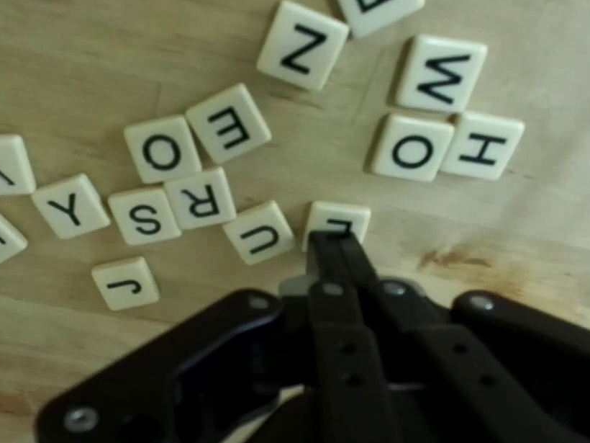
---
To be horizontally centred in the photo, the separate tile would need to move left.
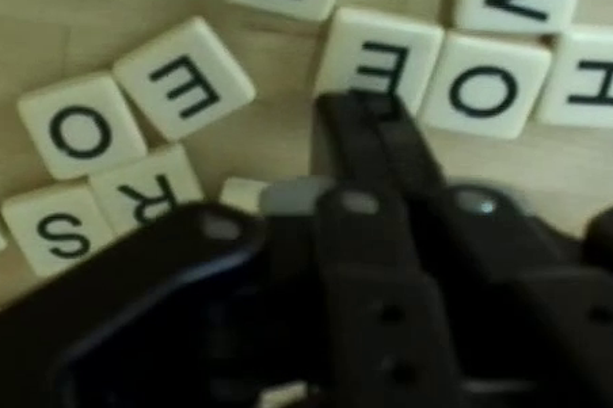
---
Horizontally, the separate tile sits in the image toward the left.
